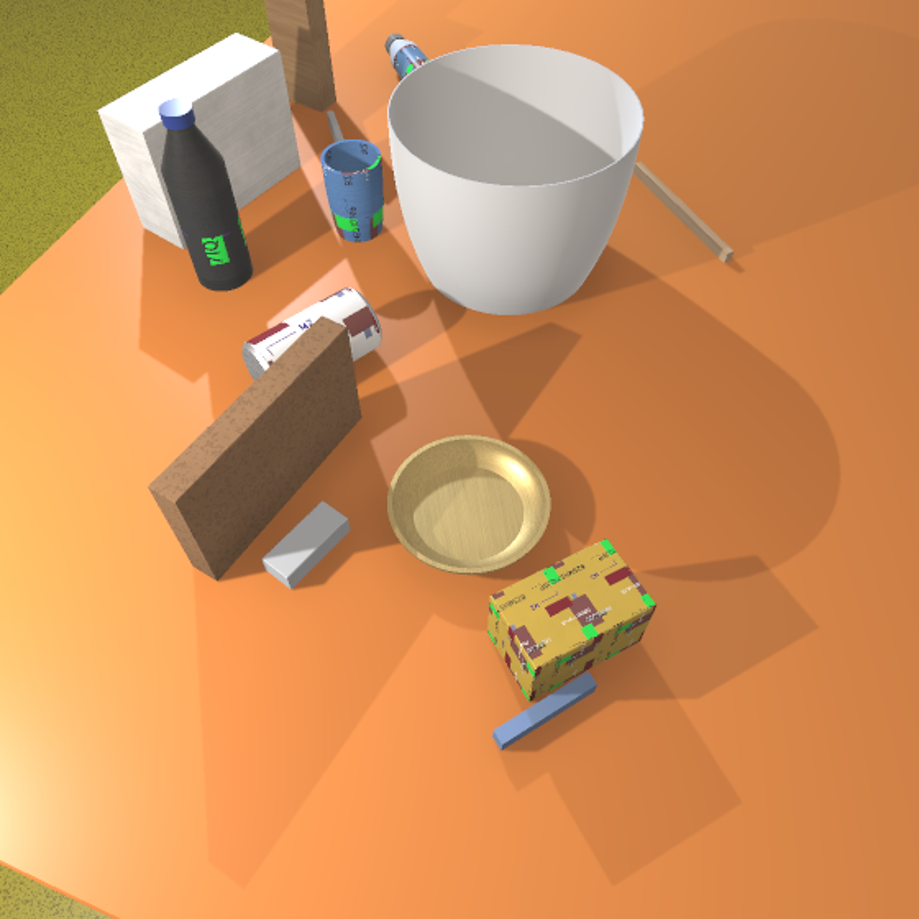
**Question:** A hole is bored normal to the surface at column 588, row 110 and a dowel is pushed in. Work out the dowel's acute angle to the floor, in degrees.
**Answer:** 4°.

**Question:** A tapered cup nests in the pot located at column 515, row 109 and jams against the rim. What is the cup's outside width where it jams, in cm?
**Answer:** 23.8cm.

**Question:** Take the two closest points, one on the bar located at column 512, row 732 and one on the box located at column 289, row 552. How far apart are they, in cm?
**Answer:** 20.1cm.

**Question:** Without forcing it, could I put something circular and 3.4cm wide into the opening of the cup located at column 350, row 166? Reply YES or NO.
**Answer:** YES.

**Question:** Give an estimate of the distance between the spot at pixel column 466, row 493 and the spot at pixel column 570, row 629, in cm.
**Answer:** 18.2cm.

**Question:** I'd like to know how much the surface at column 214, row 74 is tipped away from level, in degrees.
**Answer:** 0°.

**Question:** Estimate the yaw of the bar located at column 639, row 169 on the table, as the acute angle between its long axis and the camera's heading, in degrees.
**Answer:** 26°.

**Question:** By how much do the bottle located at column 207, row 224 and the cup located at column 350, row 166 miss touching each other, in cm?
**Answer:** 10.0cm.

